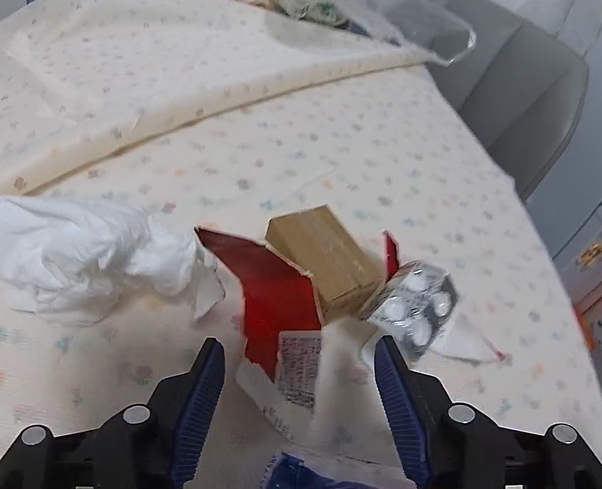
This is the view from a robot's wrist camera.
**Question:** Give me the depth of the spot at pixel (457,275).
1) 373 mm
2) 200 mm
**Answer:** 2

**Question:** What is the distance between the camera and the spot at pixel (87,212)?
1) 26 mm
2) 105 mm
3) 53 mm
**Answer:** 2

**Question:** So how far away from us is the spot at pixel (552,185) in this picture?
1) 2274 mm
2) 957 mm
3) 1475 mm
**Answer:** 2

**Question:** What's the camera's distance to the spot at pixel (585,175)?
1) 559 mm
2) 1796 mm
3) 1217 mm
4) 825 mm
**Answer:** 4

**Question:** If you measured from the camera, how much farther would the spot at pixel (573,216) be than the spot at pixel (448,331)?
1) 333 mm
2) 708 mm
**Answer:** 2

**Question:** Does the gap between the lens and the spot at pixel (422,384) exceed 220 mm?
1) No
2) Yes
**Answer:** 1

